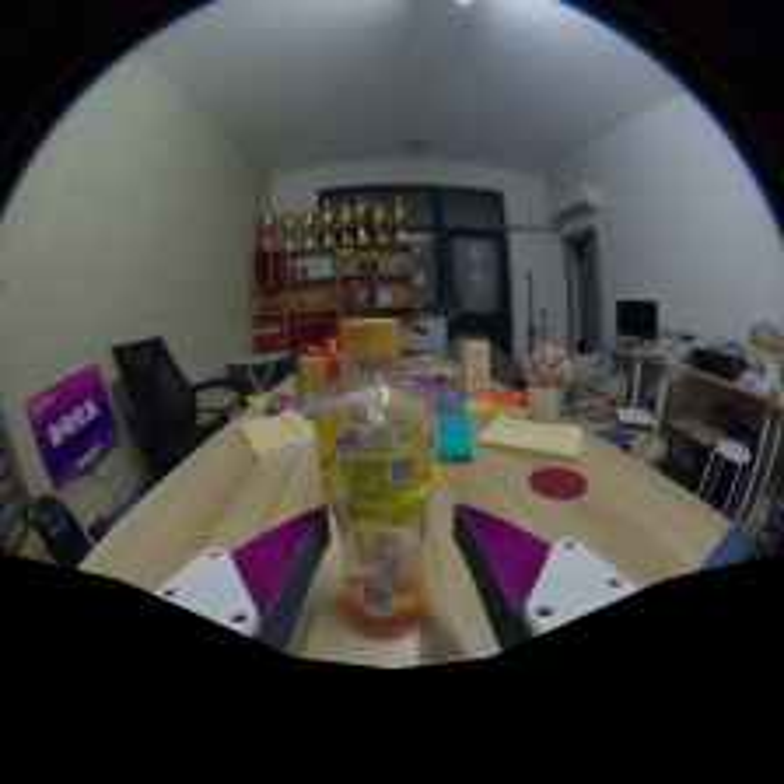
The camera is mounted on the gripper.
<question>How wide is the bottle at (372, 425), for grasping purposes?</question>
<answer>Something like 0.056 meters.</answer>
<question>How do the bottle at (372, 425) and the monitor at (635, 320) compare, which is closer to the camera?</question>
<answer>The bottle is closest.</answer>
